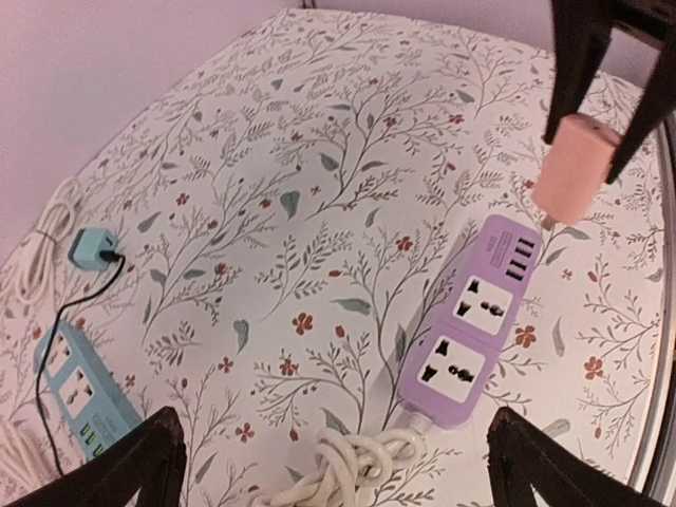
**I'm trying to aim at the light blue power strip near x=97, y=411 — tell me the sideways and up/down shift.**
left: 0.18m / down: 0.12m

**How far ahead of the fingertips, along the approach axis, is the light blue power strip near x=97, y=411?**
0.08m

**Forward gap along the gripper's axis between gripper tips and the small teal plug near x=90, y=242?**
0.23m

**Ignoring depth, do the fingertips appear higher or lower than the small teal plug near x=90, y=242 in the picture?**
lower

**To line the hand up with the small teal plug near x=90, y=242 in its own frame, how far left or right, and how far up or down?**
left: 0.26m / down: 0.04m

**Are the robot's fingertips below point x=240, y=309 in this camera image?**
yes

